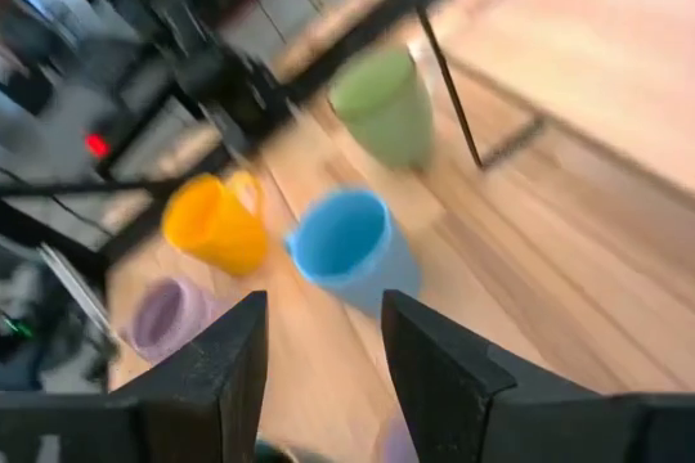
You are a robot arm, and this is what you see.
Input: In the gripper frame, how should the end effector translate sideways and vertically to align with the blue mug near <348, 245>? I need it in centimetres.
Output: right by 4.3 centimetres, down by 9.4 centimetres
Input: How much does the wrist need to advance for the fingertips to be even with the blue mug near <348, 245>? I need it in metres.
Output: 0.274 metres
